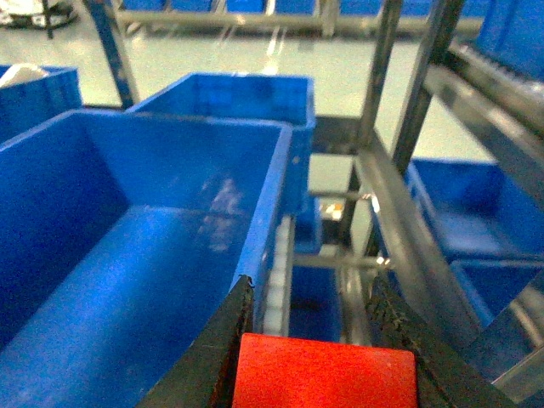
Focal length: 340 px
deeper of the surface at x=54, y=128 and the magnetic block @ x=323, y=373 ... surface at x=54, y=128
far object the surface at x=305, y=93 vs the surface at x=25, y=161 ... surface at x=305, y=93
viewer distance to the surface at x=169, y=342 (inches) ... 15.4
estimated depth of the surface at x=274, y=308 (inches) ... 17.4
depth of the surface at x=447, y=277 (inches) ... 18.4
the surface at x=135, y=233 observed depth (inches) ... 21.4
